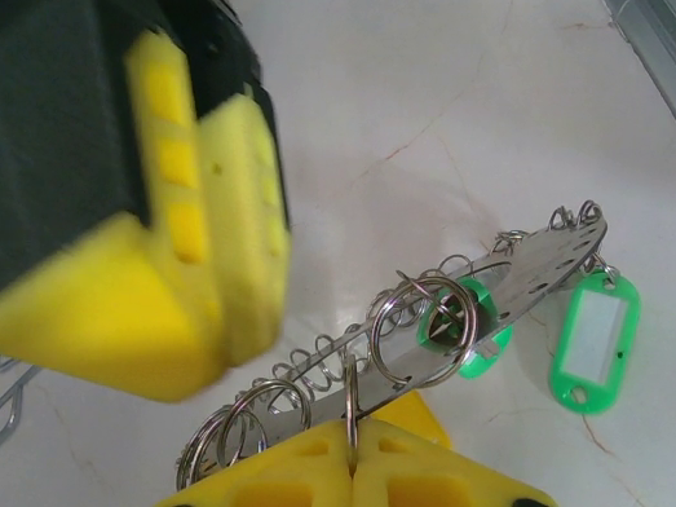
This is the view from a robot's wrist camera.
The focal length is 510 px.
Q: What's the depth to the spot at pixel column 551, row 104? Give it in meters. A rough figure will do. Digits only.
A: 0.23
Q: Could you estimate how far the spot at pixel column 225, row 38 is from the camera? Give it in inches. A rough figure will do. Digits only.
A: 5
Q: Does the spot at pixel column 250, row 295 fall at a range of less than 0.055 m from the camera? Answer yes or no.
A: No.
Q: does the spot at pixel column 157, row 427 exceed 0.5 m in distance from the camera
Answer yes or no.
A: No.
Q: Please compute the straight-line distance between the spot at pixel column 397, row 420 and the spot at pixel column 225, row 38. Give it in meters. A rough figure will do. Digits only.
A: 0.15
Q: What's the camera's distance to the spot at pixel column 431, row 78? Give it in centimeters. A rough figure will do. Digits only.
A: 28
